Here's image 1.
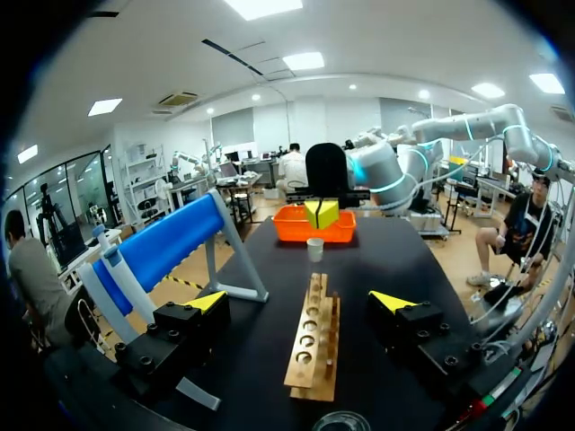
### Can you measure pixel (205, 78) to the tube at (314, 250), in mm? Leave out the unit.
3560

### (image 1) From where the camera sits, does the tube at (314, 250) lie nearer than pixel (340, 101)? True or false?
True

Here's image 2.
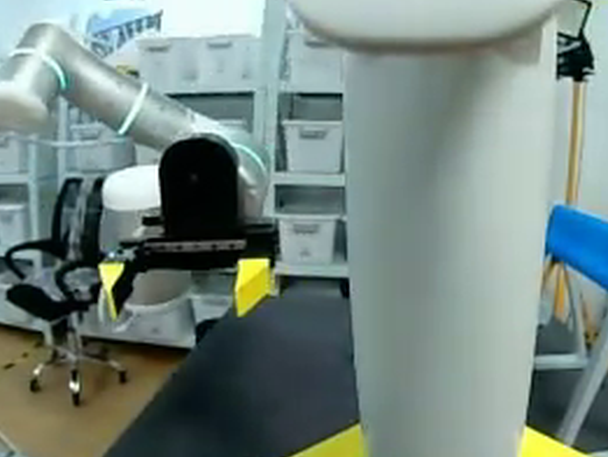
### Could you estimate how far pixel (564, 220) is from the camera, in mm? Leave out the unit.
592

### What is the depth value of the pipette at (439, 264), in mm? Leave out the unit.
57

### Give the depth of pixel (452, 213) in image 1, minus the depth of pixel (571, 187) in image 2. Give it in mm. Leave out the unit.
545

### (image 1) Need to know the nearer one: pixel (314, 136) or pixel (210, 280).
pixel (210, 280)

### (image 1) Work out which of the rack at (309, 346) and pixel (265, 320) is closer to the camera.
rack at (309, 346)

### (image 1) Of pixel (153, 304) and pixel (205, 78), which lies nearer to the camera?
pixel (153, 304)

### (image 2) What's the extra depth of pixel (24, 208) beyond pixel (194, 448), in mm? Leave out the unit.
2001

